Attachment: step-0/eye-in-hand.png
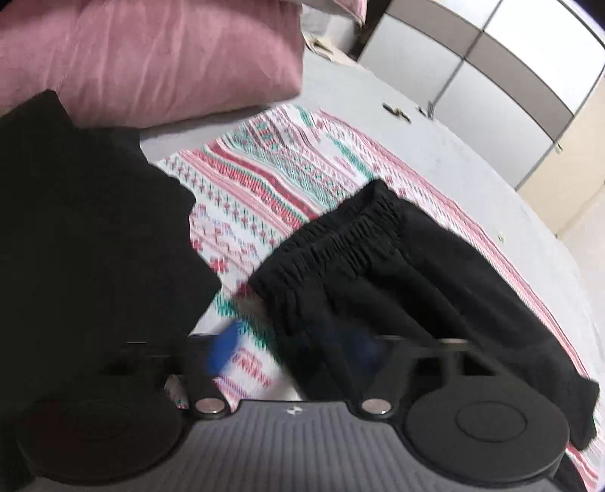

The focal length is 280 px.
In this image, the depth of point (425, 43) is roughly 1337 millimetres.
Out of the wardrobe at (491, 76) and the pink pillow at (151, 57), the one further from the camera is the wardrobe.
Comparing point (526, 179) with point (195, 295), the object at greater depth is point (526, 179).
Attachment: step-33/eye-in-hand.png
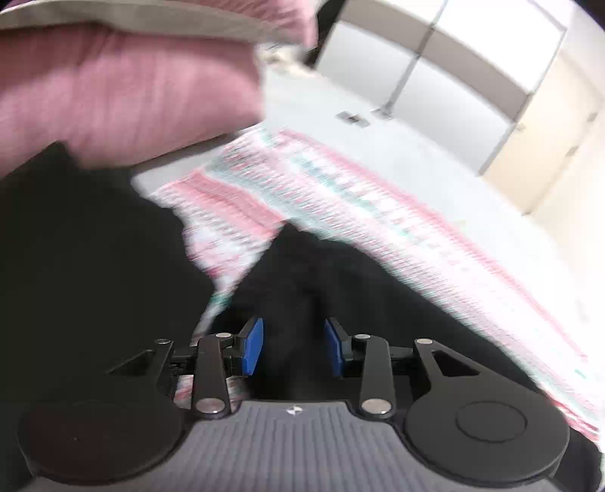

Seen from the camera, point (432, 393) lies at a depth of 62 millimetres.
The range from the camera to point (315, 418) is 57 millimetres.
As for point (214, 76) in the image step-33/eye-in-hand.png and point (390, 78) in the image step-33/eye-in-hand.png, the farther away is point (390, 78) in the image step-33/eye-in-hand.png.
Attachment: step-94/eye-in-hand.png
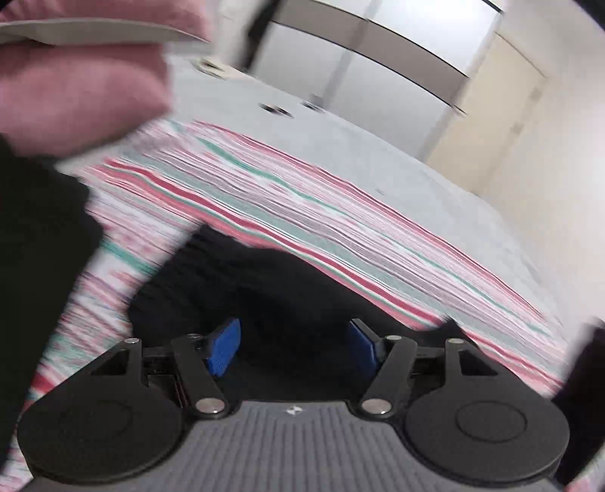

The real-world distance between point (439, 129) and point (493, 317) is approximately 1886 millimetres.
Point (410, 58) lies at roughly 1549 millimetres from the camera.
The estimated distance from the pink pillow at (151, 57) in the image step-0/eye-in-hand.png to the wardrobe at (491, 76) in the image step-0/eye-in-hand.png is 2007 millimetres.
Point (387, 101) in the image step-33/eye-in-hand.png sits 1710 millimetres from the camera.
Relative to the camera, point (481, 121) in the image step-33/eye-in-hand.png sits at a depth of 1531 millimetres.
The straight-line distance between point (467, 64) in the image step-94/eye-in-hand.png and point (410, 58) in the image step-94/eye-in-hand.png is 475 millimetres.
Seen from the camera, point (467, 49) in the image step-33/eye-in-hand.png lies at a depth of 1290 millimetres.
